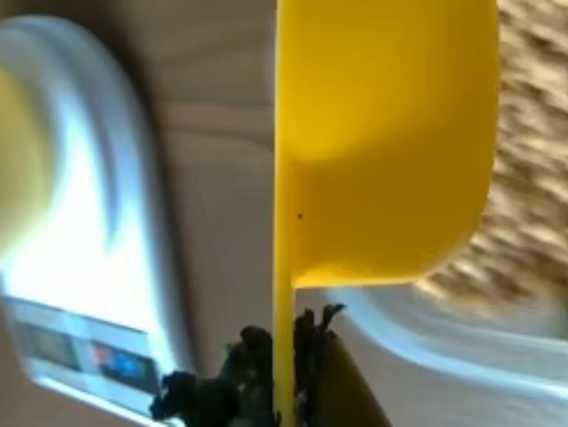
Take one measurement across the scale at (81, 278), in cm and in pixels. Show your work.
Actual span ≈ 22.0 cm
Opposite edges: (42, 16), (109, 412)
Span in the image = √((109 − 42)² + (412 − 16)²) = 402 px
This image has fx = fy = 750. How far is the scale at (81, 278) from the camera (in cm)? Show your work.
Depth = focal length × actual span / span in the image = 750 × 22.0 / 402 = 41.0 cm
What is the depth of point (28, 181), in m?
0.356
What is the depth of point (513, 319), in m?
0.191
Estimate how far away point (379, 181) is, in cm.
10.2
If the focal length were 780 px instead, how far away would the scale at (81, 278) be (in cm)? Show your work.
Depth = focal length × actual span / span in the image = 780 × 22.0 / 402 = 42.7 cm
